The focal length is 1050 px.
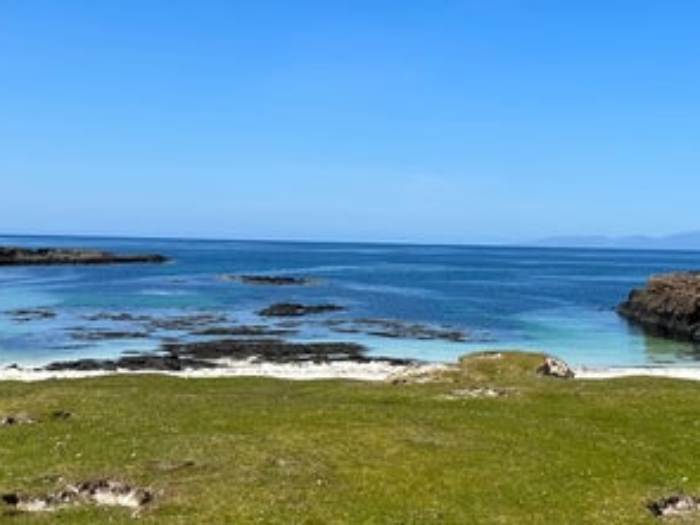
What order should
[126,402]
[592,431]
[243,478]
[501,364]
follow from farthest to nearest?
[501,364] > [126,402] > [592,431] > [243,478]

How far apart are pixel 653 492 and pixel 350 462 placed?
30.2ft

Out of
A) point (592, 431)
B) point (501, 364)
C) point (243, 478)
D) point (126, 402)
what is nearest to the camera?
point (243, 478)

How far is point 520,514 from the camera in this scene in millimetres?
27567

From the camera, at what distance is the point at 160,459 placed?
109 feet

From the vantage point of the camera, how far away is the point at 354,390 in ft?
173

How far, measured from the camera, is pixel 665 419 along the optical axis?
4139 cm

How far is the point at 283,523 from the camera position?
88.1ft

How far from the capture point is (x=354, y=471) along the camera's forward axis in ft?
103

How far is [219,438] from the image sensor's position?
1406 inches

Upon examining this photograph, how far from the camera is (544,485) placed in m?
29.9

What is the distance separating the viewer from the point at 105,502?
3017 centimetres

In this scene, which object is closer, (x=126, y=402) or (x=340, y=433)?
(x=340, y=433)

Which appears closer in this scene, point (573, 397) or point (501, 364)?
point (573, 397)

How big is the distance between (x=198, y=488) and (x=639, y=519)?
40.0 ft

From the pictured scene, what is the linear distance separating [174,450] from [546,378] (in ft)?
83.8

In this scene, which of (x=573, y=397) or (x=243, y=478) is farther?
(x=573, y=397)

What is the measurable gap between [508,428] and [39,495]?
15.5 m

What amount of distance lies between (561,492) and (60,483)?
14183 millimetres

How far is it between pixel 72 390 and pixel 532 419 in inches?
857

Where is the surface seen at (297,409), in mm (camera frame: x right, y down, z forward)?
(-1891, 5586, 40573)

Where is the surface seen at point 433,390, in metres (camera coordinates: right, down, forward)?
(4.09, 6.30, 51.44)

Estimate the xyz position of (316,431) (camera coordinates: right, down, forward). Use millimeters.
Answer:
(-1053, 5690, 35980)
